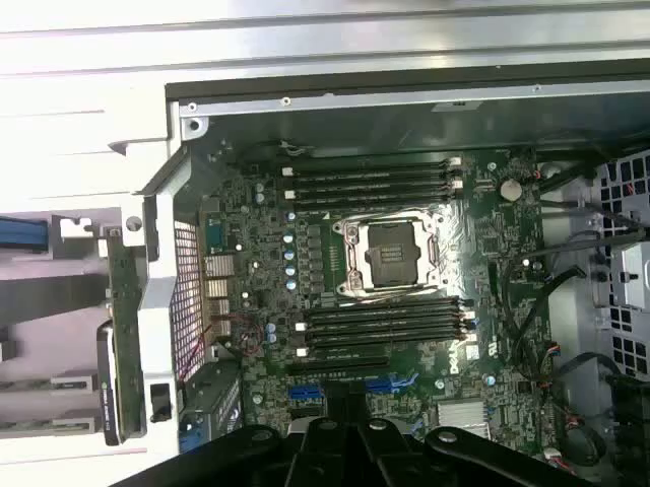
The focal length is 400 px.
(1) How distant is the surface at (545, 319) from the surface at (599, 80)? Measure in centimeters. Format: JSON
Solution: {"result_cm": 22.0}
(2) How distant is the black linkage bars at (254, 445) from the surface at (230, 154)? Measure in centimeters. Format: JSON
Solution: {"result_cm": 25.2}
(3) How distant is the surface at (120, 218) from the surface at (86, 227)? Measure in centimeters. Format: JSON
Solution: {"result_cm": 12.1}
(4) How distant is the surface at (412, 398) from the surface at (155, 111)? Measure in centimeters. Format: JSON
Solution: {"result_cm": 30.8}
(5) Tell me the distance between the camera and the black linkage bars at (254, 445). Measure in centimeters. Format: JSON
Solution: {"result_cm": 9.5}
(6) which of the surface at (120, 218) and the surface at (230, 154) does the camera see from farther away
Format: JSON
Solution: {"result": "surface at (120, 218)"}
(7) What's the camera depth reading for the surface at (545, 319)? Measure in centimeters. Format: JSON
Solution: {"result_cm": 36.3}
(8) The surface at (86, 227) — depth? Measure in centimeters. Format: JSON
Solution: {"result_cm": 25.3}
